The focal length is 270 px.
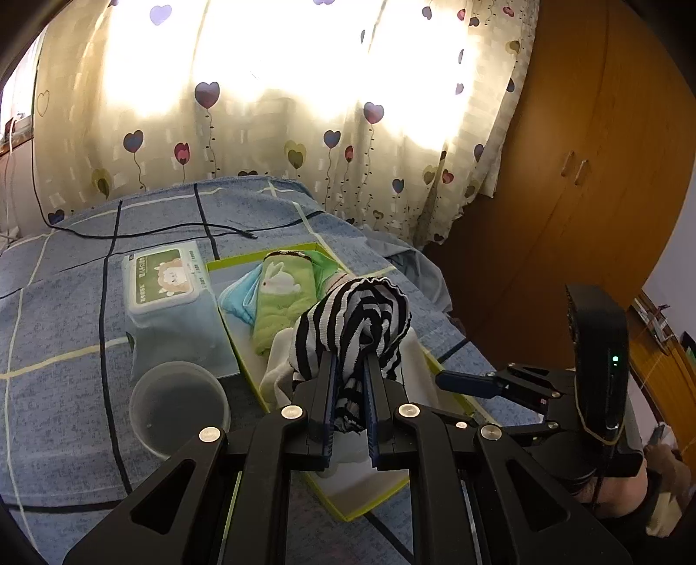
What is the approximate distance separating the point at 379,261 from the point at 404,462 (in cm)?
35.7

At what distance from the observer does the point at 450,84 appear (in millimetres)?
592

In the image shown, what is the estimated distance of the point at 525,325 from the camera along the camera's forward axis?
0.816 metres

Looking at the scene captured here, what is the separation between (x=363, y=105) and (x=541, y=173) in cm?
61.2

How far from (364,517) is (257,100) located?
670 mm

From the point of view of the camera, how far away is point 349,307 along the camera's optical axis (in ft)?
0.400

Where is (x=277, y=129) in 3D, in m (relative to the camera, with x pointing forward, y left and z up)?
(0.525, 0.158, 0.378)

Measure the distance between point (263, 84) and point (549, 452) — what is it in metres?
0.686

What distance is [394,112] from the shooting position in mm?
615

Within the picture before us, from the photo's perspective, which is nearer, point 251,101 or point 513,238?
point 251,101

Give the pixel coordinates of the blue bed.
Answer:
(57, 313)

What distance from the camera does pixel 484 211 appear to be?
0.859 meters

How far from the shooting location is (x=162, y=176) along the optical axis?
1.391ft

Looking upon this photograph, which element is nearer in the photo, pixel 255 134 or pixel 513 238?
pixel 255 134

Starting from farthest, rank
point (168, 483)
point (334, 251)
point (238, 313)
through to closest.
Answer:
point (334, 251)
point (238, 313)
point (168, 483)

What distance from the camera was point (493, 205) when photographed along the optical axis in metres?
0.827

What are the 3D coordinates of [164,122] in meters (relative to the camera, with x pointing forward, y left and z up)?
(0.359, 0.361, 0.338)

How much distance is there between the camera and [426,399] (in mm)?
199
